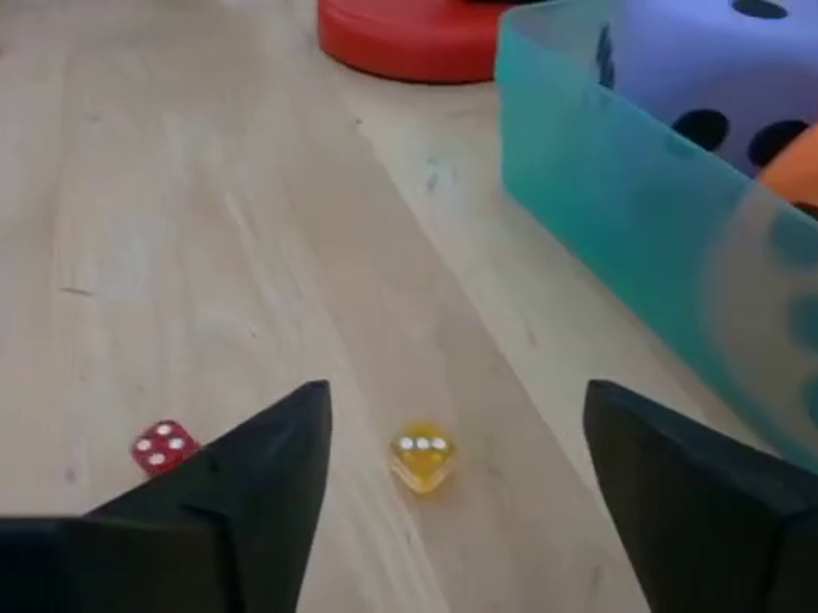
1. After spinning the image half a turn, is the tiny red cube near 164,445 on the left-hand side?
no
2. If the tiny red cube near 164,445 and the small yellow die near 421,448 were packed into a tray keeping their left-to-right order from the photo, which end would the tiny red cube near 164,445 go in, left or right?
left
